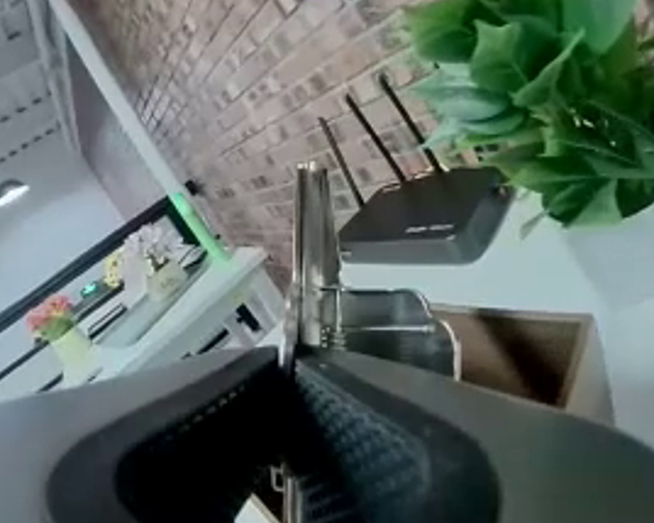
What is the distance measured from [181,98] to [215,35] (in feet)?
1.525

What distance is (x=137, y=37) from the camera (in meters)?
1.127

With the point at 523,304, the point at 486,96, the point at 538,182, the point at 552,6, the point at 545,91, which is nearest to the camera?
the point at 552,6

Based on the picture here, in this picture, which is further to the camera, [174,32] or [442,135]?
[174,32]

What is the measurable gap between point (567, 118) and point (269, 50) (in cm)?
73.0

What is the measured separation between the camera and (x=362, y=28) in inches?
21.84

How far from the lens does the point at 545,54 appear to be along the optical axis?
169 millimetres

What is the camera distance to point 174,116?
1.363 meters

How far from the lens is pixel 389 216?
1.824ft

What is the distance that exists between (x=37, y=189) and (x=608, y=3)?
4942 mm

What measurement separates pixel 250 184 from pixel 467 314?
3.889 ft

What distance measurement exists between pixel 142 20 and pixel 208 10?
46.9cm

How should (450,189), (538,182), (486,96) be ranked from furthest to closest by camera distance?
(450,189)
(538,182)
(486,96)

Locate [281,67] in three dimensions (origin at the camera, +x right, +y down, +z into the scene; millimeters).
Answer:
(-100, -441, 758)

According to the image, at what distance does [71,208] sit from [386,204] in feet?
14.710

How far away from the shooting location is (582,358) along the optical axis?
15.1 centimetres

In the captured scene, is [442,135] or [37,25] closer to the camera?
[442,135]

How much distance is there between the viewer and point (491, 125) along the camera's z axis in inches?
8.76

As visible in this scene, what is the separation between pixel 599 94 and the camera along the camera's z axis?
0.566ft

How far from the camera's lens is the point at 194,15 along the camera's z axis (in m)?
0.824

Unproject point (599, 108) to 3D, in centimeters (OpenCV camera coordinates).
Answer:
(15.9, -7.9, 17.5)

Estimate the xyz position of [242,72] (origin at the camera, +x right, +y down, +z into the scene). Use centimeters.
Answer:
(-22.0, -49.2, 86.3)

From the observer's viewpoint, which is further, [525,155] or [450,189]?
[450,189]
